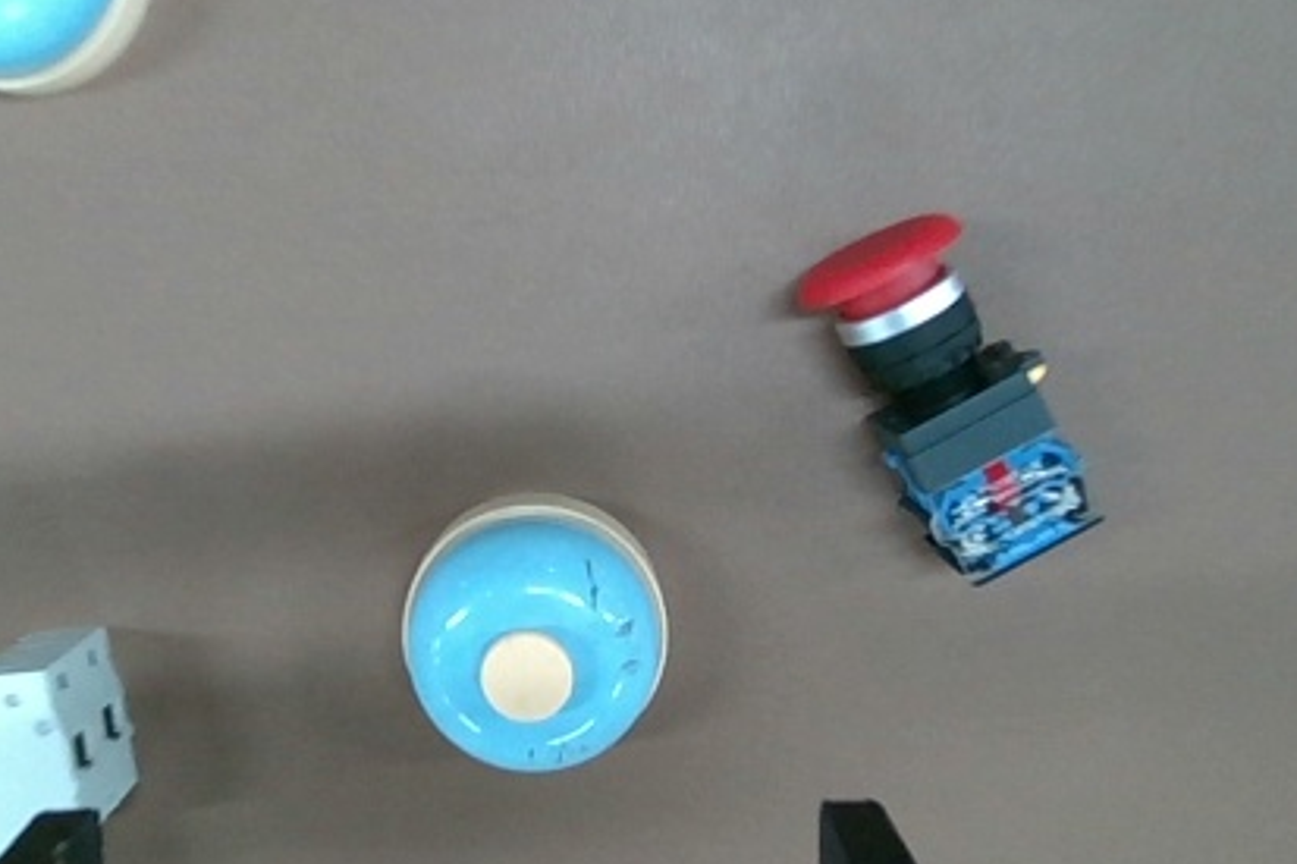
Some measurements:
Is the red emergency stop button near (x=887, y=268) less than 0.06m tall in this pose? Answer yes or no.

Yes

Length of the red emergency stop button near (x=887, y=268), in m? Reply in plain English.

0.036m end to end.

